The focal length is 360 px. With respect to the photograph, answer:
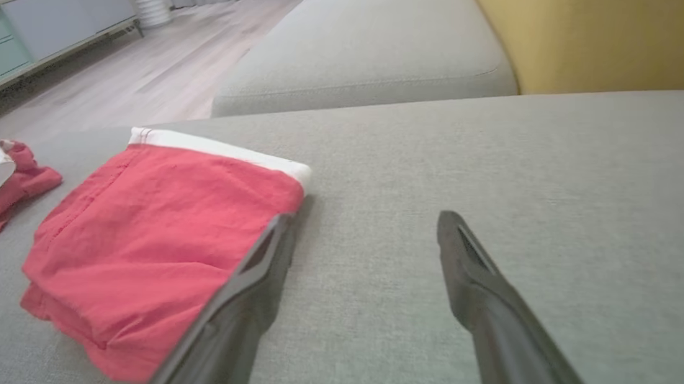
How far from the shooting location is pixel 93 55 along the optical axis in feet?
8.76

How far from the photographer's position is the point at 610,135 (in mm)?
297

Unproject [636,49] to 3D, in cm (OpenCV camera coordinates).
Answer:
(38.2, -18.6, 43.0)

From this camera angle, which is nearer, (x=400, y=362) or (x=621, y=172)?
(x=400, y=362)

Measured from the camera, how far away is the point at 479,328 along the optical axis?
7.7 cm

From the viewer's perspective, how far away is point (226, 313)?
74 mm

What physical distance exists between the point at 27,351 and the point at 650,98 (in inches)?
23.22

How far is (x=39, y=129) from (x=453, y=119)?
2.01 m

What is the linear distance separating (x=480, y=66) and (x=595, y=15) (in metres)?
0.18

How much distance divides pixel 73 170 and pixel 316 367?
0.40 metres

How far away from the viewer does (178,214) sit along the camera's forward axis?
0.24 m

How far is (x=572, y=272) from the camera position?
20.0 centimetres

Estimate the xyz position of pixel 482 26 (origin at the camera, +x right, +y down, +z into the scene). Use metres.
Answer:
(0.287, -0.337, 0.706)

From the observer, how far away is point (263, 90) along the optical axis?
642 millimetres

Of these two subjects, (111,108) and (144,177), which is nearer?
(144,177)

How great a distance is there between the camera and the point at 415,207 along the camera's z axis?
0.26m

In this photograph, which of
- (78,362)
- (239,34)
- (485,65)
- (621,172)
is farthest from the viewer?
(239,34)

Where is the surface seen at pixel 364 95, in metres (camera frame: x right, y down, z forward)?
(0.039, -0.163, 0.597)

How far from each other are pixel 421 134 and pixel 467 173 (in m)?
0.08

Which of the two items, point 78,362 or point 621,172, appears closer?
point 78,362

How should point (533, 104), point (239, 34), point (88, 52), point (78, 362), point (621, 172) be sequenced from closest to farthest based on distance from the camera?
point (78, 362), point (621, 172), point (533, 104), point (239, 34), point (88, 52)

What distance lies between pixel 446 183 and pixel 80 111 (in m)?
2.05

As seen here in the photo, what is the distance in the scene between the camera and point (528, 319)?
7.1 centimetres
